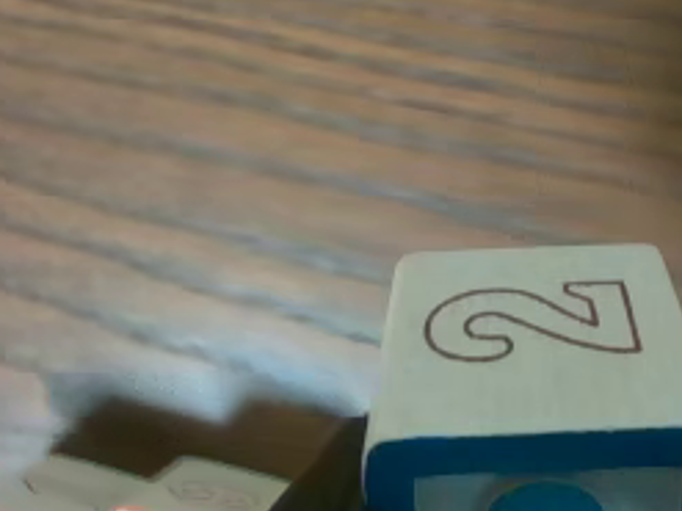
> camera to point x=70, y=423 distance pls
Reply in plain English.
The z-distance from the camera to point x=70, y=423 is 0.209 m.
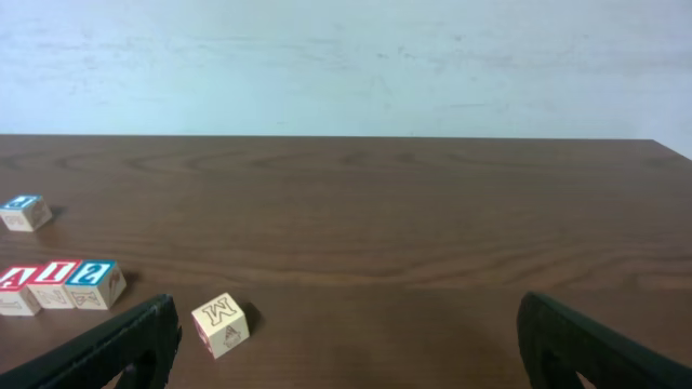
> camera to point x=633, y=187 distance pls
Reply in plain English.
The z-distance from the camera to point x=633, y=187 is 0.486 m.
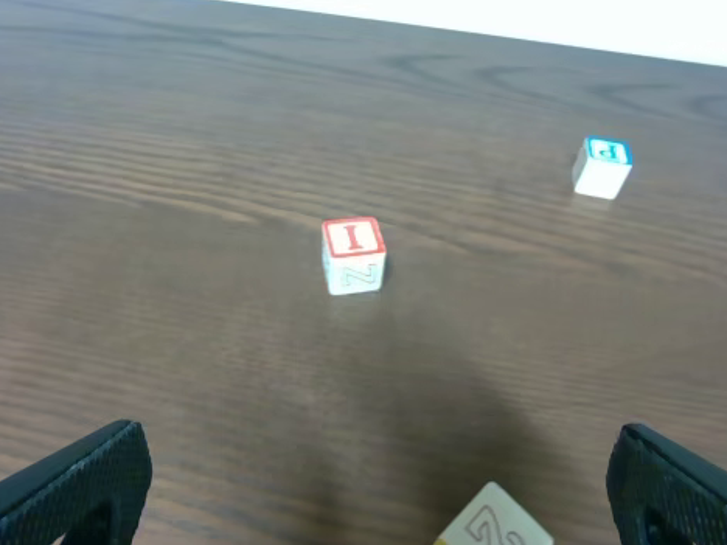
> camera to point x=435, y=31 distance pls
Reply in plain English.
The z-distance from the camera to point x=435, y=31 is 0.540 m.
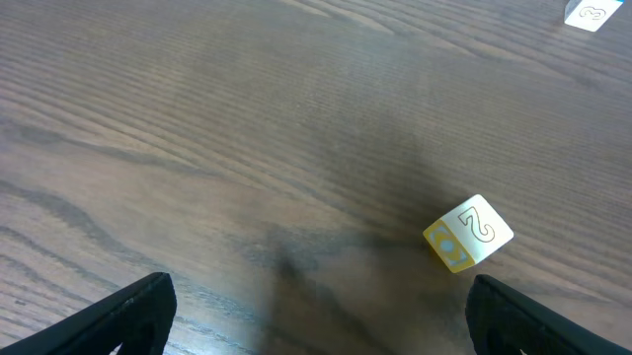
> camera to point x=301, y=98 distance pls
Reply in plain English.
The z-distance from the camera to point x=301, y=98 is 0.246 m.
